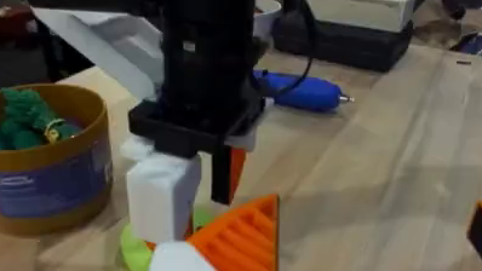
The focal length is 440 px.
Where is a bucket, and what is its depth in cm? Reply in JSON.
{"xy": [29, 159], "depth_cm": 35.7}
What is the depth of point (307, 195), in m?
0.482
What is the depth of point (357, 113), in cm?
65.1
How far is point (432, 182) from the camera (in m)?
0.510
